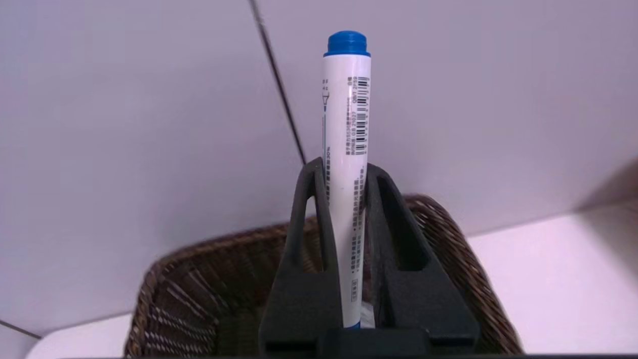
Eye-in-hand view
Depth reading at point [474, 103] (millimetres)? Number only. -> 258
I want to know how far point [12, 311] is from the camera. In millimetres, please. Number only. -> 372
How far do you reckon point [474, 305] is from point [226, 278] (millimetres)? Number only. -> 242
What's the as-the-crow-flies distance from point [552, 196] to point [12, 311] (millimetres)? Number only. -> 630
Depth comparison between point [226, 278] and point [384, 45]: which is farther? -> point [226, 278]
